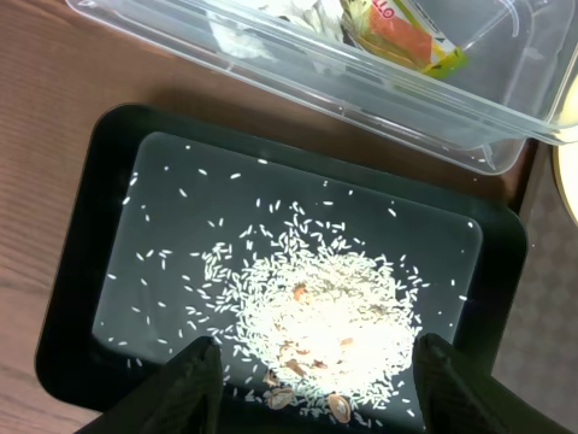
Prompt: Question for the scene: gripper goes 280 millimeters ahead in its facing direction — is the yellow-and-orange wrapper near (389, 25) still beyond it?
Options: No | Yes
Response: No

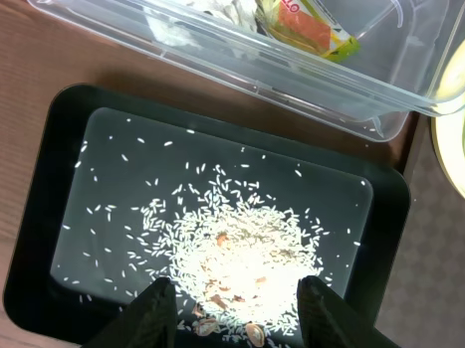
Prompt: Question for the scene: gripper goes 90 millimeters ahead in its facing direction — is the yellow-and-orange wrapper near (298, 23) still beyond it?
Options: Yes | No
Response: Yes

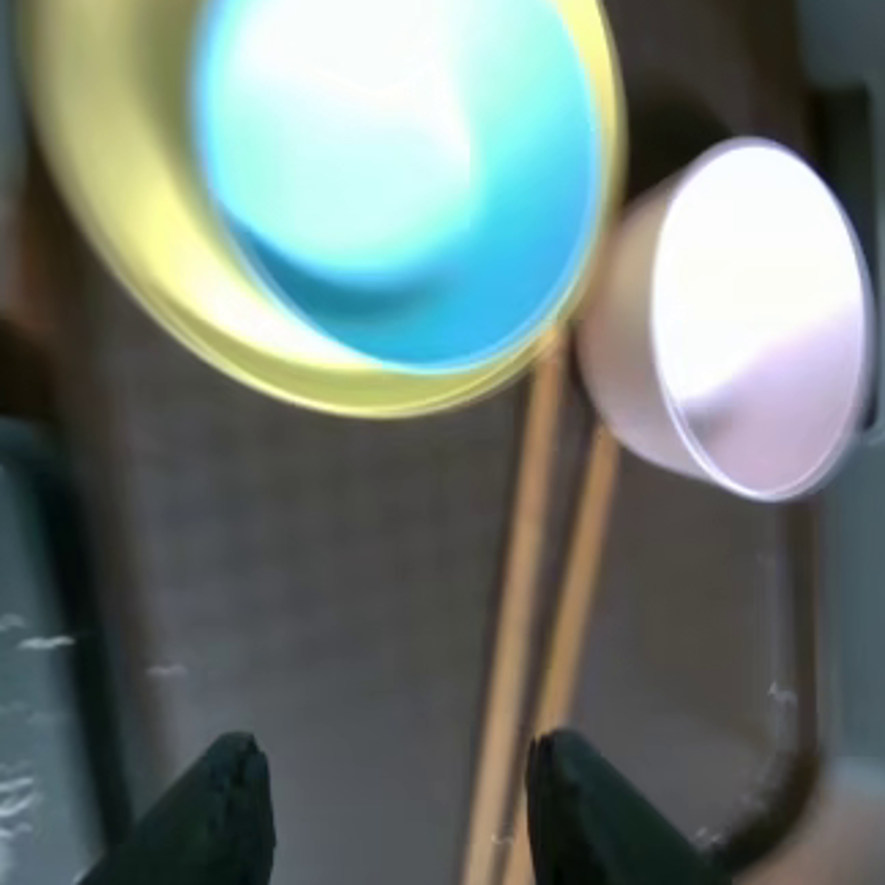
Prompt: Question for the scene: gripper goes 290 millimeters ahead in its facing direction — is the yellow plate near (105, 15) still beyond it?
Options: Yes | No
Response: No

